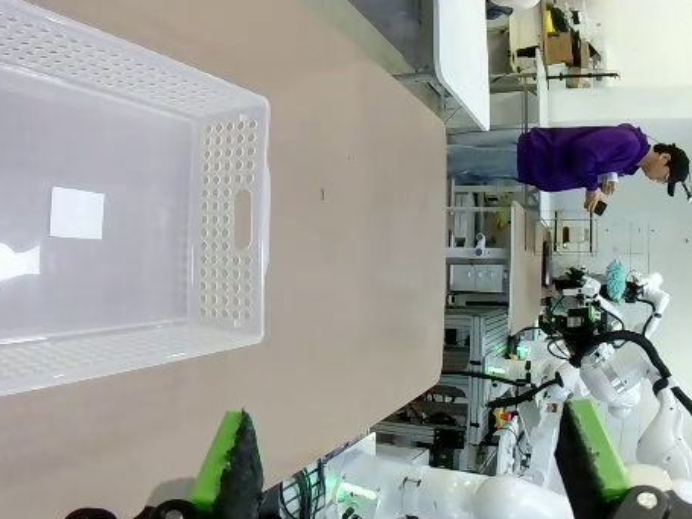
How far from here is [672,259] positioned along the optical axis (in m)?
4.08

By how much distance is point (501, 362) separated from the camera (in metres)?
2.47

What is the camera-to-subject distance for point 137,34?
413mm

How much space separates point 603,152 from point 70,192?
83.78 inches

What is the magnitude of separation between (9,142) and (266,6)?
35.4cm

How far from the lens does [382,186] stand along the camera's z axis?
0.87 meters

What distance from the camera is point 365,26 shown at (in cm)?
286.3

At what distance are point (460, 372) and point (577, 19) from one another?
10.323 feet

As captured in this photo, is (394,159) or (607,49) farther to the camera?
(607,49)

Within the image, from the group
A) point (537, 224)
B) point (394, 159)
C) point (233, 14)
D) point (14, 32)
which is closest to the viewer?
point (14, 32)

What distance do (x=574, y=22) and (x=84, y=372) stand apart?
4405 millimetres

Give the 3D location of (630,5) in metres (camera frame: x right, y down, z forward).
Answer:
(2.202, -2.006, 3.603)

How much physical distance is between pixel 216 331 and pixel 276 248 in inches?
6.57

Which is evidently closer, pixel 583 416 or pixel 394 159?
pixel 583 416

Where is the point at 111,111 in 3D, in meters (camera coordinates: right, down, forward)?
(-0.186, -0.114, 0.399)

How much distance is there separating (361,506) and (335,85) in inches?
31.00

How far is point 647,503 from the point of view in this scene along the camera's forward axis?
3.76 inches

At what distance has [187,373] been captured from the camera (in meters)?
0.48

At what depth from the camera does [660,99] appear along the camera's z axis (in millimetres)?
3621

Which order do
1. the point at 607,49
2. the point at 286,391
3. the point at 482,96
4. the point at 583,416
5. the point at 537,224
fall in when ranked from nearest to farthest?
1. the point at 583,416
2. the point at 286,391
3. the point at 482,96
4. the point at 537,224
5. the point at 607,49

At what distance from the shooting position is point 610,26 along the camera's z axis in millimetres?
3717

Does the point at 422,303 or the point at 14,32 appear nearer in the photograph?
the point at 14,32

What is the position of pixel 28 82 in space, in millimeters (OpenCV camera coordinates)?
(-224, -120, 327)
